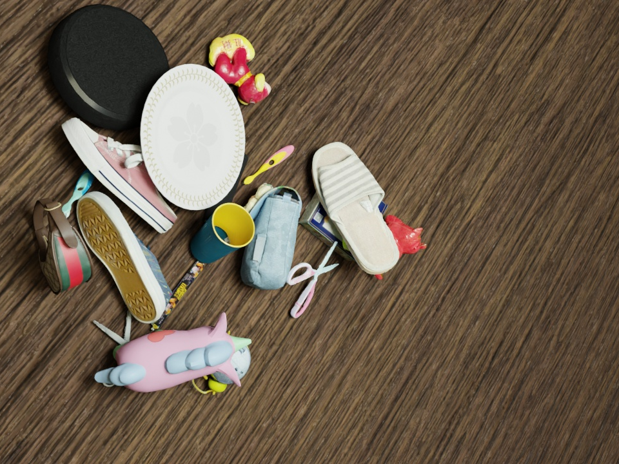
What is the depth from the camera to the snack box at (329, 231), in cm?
119.7
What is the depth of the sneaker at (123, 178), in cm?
96.3
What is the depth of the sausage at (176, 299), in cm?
104.1
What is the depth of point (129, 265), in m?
0.94
